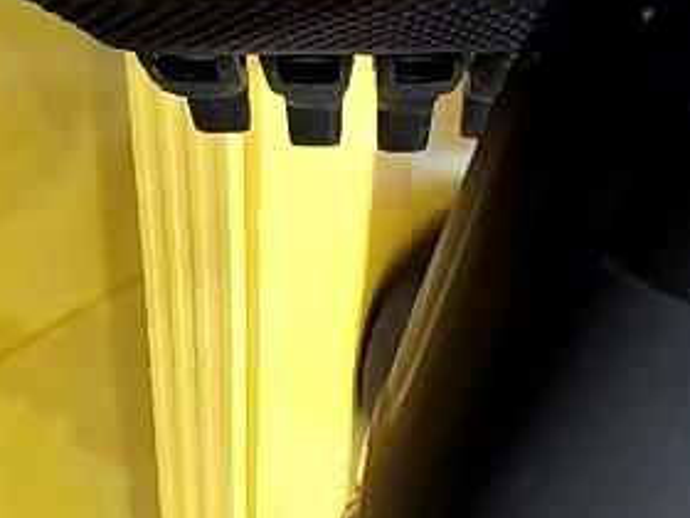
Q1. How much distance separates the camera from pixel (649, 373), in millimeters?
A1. 58 mm.

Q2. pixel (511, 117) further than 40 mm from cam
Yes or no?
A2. Yes.

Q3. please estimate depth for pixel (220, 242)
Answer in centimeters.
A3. 28.6 cm.

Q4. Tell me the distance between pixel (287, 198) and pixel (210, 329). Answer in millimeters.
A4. 62 mm.

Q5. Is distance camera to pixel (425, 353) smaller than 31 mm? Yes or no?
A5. No.

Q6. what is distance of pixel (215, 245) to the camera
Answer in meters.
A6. 0.288 m.

